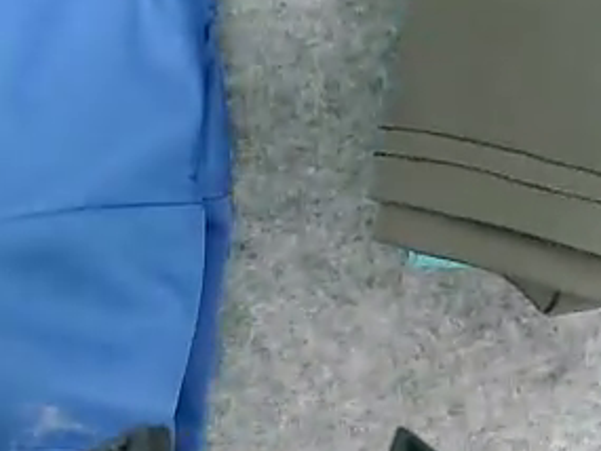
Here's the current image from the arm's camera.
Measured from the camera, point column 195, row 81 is 24.6 centimeters away.
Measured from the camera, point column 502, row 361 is 28.1 centimeters away.
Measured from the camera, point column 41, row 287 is 23.8 centimeters away.
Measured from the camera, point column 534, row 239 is 22.5 centimeters away.
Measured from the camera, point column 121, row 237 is 24.3 centimeters away.
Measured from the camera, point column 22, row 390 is 23.3 centimeters away.
